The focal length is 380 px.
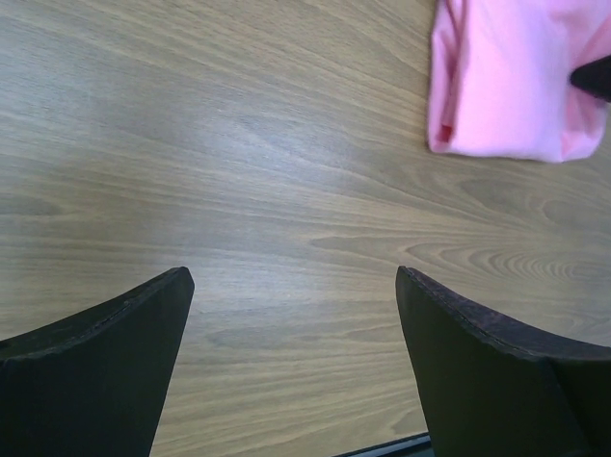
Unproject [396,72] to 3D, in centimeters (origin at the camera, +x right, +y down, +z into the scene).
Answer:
(6.7, -11.5, 27.9)

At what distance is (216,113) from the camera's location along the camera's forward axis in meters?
0.215

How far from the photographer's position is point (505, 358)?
2.75 inches

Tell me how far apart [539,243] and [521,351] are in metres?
0.435

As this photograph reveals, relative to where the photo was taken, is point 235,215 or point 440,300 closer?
point 440,300

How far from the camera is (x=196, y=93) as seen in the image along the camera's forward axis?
8.15 inches

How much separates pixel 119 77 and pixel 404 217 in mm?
222

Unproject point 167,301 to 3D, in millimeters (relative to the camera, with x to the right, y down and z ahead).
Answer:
(-47, 25, 127)

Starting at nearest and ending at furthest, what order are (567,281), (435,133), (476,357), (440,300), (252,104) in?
(476,357), (440,300), (252,104), (435,133), (567,281)

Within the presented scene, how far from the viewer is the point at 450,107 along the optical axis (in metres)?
0.298

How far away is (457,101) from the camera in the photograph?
293mm

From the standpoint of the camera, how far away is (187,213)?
21.6cm

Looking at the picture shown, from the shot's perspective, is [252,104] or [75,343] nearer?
[75,343]

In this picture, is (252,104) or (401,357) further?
(401,357)

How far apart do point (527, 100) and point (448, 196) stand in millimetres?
110

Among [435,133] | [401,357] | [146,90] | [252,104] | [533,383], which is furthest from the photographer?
[401,357]

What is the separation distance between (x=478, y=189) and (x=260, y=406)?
0.889 ft

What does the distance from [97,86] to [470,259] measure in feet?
1.105

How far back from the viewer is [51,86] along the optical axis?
0.568 ft

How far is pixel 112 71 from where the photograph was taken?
0.606 feet

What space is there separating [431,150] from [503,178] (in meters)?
0.114

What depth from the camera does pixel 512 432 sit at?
0.069m

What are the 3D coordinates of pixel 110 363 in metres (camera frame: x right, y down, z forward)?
(-0.048, 0.033, 0.091)
